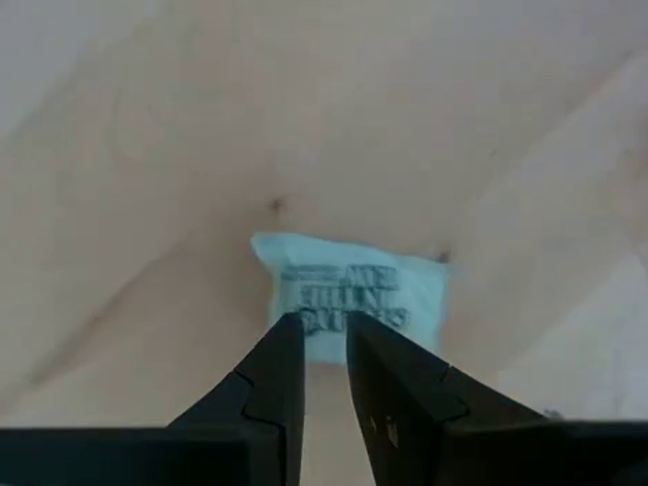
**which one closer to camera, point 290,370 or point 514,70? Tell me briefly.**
point 290,370

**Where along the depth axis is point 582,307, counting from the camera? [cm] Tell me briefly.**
Around 14.7 centimeters.

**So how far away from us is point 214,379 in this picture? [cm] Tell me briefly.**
Estimated at 12.3 centimeters.

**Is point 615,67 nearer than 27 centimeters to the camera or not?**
Yes

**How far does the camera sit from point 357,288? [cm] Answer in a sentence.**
That's 12.7 centimeters.

